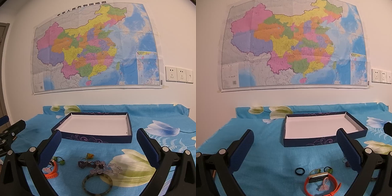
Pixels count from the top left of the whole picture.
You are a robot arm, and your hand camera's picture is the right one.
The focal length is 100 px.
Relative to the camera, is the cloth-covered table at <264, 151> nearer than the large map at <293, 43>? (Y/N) Y.
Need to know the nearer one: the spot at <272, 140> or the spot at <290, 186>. spot at <290, 186>
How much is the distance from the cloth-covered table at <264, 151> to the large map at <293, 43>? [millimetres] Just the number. 490
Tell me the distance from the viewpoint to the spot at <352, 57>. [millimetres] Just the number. 486
